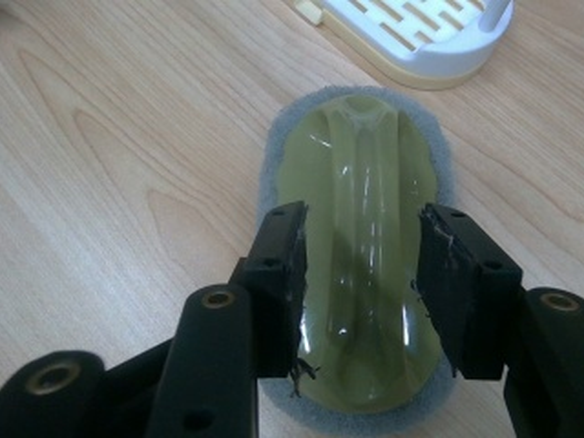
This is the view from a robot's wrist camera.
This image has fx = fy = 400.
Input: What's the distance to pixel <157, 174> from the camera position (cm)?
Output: 18.9 centimetres
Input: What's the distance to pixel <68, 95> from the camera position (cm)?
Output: 20.5 centimetres
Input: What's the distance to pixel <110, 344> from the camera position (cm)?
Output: 16.9 centimetres
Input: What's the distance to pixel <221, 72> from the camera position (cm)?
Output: 20.2 centimetres
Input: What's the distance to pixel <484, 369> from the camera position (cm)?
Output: 7.4 centimetres
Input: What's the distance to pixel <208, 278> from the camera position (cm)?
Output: 17.3 centimetres
